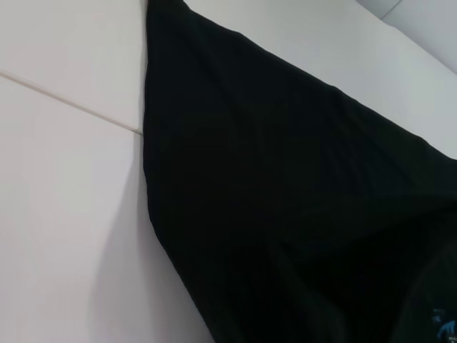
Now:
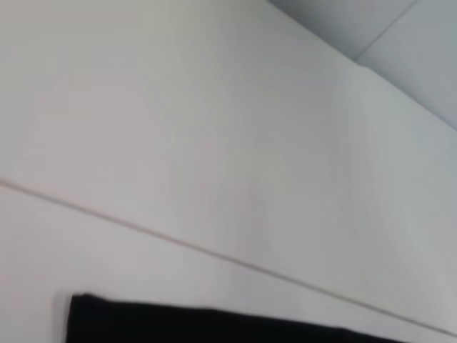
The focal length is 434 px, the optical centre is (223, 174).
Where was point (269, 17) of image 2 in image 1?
out of view
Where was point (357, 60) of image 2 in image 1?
[384, 18]
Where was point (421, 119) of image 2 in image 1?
[449, 80]
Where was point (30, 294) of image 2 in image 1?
[89, 203]
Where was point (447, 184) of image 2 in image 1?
out of view
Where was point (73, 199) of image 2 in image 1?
[123, 118]
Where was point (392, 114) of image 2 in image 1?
[422, 72]
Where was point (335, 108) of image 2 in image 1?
[368, 61]
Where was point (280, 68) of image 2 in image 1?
[313, 17]
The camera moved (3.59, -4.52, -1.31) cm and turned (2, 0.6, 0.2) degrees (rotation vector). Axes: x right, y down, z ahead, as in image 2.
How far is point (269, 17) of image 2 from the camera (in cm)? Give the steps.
Match in image 1: out of view, so can't triangulate
Depth by eye ≈ 74.0 cm
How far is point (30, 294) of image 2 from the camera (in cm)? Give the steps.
Match in image 1: (89, 203)
Lens distortion: small
Without the rotation = (89, 203) rotated by (-2, -0.6, -0.2) degrees = (84, 219)
Disparity in y = 219 - 294 = -75 px
Pixels from centre = 219 - 174 = 45 px
Depth = (focal length · move down - pixels from centre · move ahead) / disparity = (434 · (-4.52) - 45 · (-1.31)) / (-75) = (-1961.68 - (-58.95)) / (-75) = -1902.73 / (-75) = 25.4 cm
